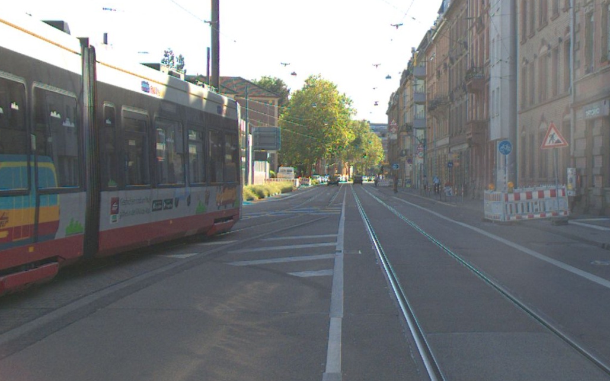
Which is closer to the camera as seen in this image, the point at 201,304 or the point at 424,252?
the point at 201,304

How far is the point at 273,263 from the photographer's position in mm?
16271

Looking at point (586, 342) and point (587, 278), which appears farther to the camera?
point (587, 278)

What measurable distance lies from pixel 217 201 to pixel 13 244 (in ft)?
36.3

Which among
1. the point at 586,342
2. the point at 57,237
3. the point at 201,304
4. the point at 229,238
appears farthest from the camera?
the point at 229,238

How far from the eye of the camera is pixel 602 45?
32348mm

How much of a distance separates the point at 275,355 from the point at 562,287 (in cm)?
619

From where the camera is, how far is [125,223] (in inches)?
611

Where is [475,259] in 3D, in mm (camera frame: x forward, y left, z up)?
(17342, -3125, -1206)

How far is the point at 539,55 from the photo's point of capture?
142 ft

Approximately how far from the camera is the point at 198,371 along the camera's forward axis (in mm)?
7589

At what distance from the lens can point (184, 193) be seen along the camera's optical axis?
63.0 ft

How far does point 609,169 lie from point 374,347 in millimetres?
25796

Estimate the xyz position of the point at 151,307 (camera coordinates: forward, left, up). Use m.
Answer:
(10.90, 1.70, -1.24)

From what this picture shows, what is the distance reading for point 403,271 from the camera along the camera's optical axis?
1512cm

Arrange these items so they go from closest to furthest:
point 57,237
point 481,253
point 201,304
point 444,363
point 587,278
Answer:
point 444,363 → point 201,304 → point 57,237 → point 587,278 → point 481,253

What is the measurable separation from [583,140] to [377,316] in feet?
88.0

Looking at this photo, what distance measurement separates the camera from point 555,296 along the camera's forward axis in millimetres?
12117

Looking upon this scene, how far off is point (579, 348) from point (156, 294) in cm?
568

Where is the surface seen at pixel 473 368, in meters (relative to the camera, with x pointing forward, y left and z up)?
(7.58, -1.34, -1.35)

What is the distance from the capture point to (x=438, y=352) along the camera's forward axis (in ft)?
27.4

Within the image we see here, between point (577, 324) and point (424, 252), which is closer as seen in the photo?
point (577, 324)

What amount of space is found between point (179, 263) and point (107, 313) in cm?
553
